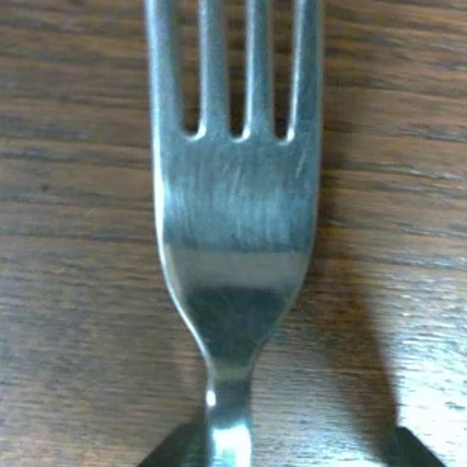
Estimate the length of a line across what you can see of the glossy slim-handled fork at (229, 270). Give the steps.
Physical size ~ 2.3 cm
Endpoints: (164, 270), (305, 270)
Size in pixels = 305 - 164 = 141 px
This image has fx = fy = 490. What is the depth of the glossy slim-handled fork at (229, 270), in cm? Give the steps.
Depth = focal length * physical size / size in pixels = 490 * 2.3 / 141 = 8.0 cm
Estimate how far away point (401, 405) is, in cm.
9.6
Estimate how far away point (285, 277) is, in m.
0.083
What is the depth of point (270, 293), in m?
0.083
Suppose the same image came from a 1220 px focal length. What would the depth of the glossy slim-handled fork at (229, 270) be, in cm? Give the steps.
Depth = focal length * physical size / size in pixels = 1220 * 2.3 / 141 = 19.9 cm
